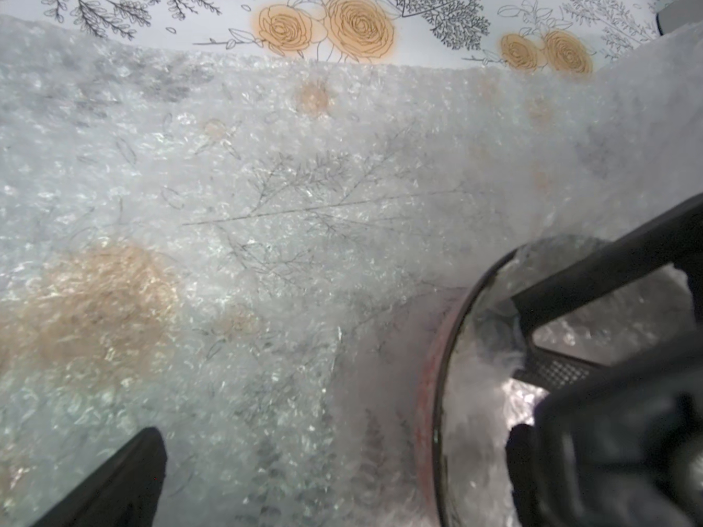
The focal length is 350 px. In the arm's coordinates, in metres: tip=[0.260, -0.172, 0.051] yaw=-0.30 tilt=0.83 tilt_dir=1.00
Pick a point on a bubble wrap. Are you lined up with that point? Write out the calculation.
Bubble wrap: pixel (185, 244)
Where the gripper would land if lowered straight down: (303, 421)
Error right in the picture ≈ -0.047 m
Error up in the picture ≈ 0.059 m
Picture right, in the arm's axes = (cos(yaw), sin(yaw)) = (cos(-0.30), sin(-0.30)) = (0.955, -0.296)
Picture up, in the arm's axes = (-sin(yaw), cos(yaw)) = (0.296, 0.955)
Move = error right · picture right + error up · picture up = -0.047 · (0.955, -0.296) + 0.059 · (0.296, 0.955) = (-0.027, 0.070) m
Target = tip + move = (0.260, -0.172) + (-0.027, 0.070) = (0.233, -0.102) m
Length of the move = √((-0.027)² + 0.070²) = 0.075 m
Lined up (within 0.02 m)? 0.075 ≥ 0.02, so no
